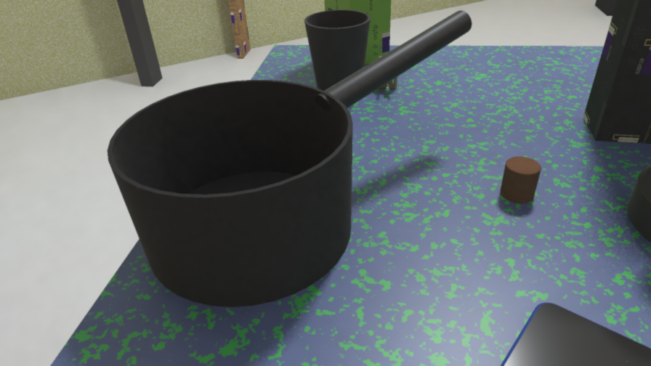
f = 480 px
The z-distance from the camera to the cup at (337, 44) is 21.0 in.
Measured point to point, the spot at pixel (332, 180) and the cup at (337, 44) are 10.7 in apart.
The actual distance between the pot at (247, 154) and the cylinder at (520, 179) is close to 9.5 in.
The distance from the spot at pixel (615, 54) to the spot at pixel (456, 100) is 6.8 in.
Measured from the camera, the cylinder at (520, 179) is 15.4 in away.
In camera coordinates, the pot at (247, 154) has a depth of 17.5 in.
